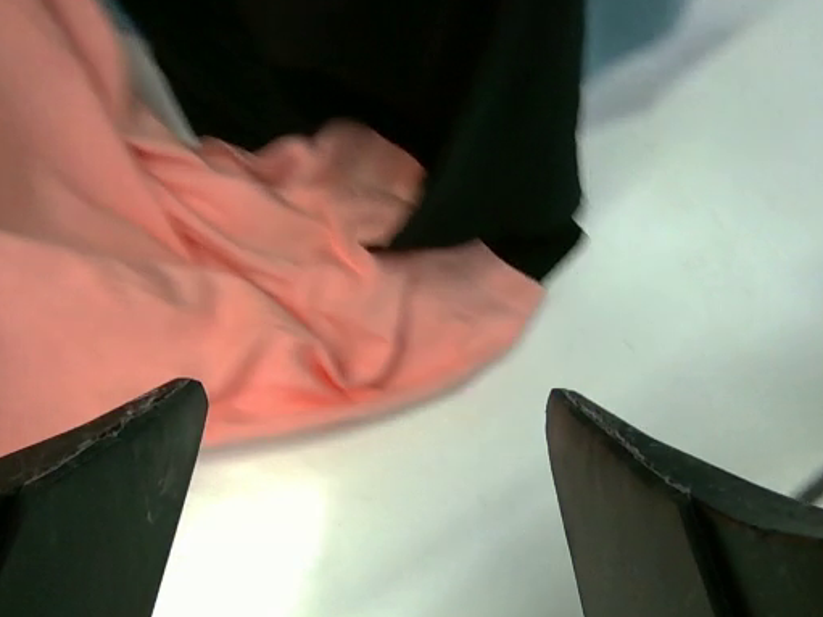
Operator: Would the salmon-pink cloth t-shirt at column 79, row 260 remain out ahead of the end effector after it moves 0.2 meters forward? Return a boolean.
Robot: false
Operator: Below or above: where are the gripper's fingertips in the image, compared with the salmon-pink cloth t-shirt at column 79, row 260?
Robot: below
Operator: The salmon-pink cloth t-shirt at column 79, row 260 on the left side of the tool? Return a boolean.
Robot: true
